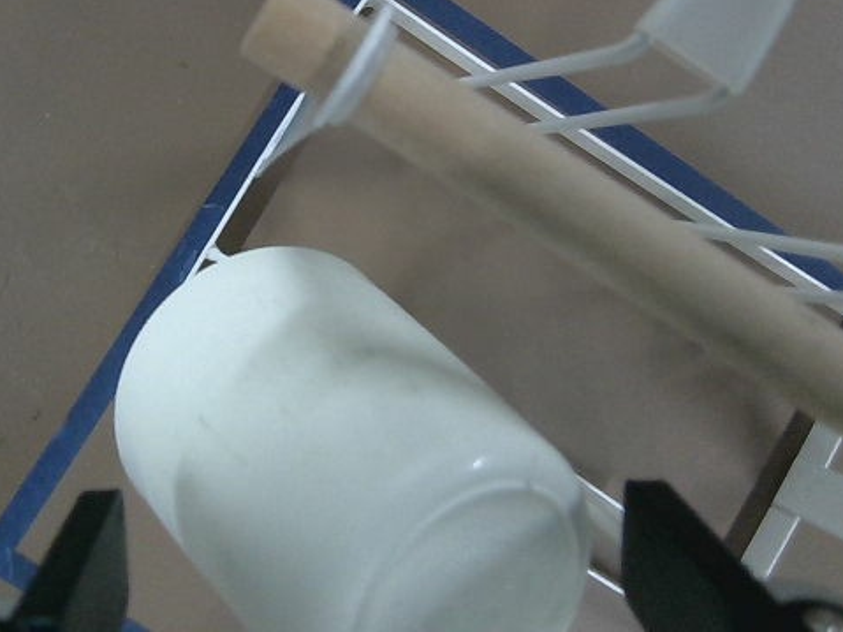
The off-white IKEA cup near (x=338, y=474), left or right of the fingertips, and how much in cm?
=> Left: 0.7 cm.
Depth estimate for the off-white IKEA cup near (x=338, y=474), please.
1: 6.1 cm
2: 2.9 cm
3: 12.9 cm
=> 3
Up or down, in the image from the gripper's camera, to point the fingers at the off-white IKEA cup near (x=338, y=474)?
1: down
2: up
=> 2
